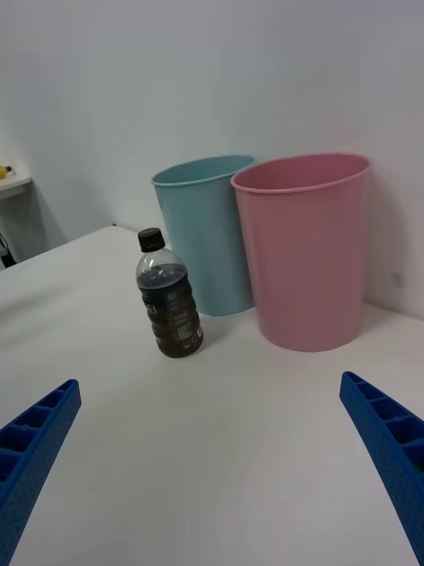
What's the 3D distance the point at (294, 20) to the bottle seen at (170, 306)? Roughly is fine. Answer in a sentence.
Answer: The point at (294, 20) and the bottle seen at (170, 306) are 39 centimetres apart.
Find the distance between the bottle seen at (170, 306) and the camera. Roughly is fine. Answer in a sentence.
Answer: The estimated depth of the bottle seen at (170, 306) from the camera is 46 centimetres.
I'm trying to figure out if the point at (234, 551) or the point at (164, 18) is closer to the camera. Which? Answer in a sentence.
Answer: Of the point at (234, 551) and the point at (164, 18), the shallower in depth is the point at (234, 551).
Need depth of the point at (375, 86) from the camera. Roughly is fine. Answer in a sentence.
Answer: The range from the camera to the point at (375, 86) is 40 centimetres.
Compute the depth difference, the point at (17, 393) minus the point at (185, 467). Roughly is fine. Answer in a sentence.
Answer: Depth-wise, the point at (17, 393) exceeds the point at (185, 467) by 14 centimetres.
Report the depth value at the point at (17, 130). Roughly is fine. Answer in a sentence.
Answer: The point at (17, 130) appears at a camera distance of 143 centimetres.
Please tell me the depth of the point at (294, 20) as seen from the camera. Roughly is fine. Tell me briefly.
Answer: The depth of the point at (294, 20) is 43 centimetres.
